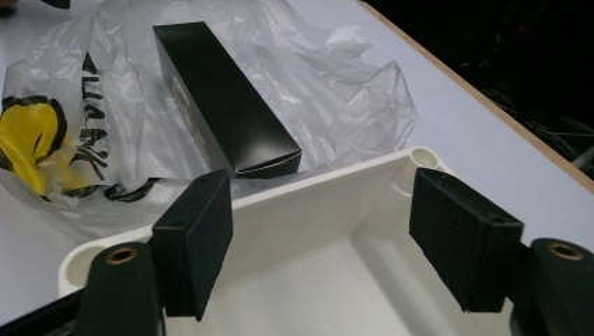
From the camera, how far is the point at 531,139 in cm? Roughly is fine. It's 37 cm away.
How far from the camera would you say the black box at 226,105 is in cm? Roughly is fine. 22 cm from the camera.
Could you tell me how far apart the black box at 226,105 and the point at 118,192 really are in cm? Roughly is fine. Around 10 cm.
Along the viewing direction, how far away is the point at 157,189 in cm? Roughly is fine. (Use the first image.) About 15 cm from the camera.
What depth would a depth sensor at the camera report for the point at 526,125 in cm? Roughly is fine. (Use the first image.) 150 cm or so.
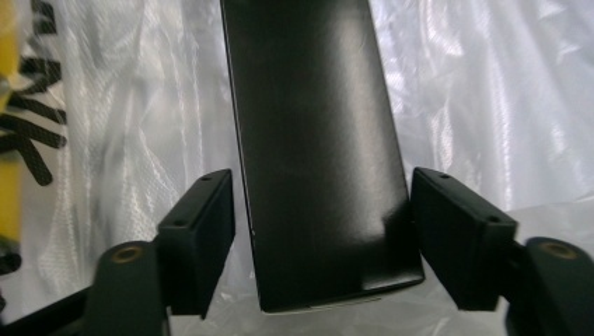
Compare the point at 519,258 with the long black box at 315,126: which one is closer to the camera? Pretty sure it's the point at 519,258.
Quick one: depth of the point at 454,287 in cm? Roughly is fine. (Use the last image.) Somewhere near 8 cm.
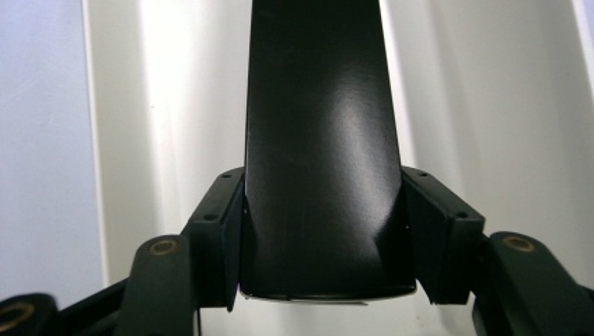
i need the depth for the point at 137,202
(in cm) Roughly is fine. Roughly 16 cm.
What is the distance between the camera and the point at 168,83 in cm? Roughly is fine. Approximately 18 cm.
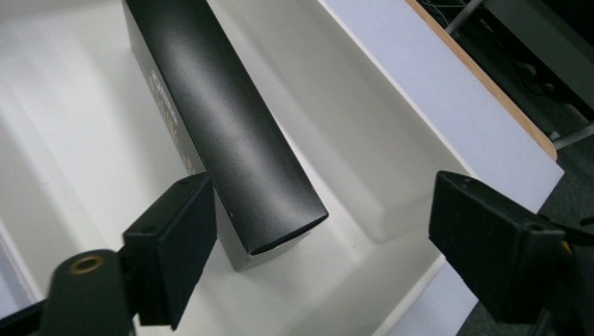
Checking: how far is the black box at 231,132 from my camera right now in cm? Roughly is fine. The camera is 16 cm from the black box at 231,132.
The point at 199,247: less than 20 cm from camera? Yes.
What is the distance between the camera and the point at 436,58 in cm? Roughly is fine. About 36 cm.
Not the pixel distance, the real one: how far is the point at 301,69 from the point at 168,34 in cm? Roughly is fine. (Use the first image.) About 13 cm, straight-line.
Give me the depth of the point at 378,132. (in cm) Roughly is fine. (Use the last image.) I'd say 21 cm.
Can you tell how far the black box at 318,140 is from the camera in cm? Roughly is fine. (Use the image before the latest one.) 10 cm from the camera.
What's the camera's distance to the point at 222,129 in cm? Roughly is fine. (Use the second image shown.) Around 14 cm.
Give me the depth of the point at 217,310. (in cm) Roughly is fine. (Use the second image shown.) The point at 217,310 sits about 12 cm away.
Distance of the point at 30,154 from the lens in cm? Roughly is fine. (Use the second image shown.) That's 11 cm.
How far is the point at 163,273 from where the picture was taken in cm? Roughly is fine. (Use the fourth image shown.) That's 6 cm.
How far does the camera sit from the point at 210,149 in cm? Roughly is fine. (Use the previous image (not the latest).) Depth: 18 cm.
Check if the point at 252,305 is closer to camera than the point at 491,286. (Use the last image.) No.
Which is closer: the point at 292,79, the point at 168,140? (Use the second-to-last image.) Should be the point at 292,79.
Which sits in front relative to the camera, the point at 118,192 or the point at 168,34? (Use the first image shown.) That would be the point at 118,192.
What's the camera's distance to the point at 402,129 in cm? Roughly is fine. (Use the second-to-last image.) The point at 402,129 sits about 19 cm away.
